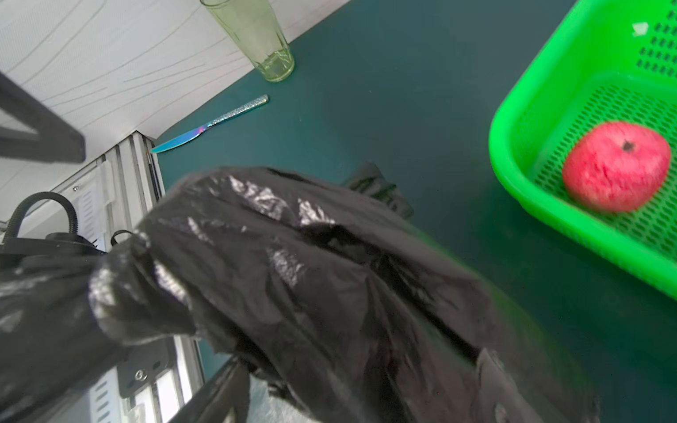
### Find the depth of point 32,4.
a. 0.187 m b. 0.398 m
b

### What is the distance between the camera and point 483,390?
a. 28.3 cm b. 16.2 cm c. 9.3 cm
c

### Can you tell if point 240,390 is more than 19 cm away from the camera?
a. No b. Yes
a

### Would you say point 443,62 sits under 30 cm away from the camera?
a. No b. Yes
a

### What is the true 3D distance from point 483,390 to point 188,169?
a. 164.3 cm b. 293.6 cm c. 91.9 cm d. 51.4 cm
d

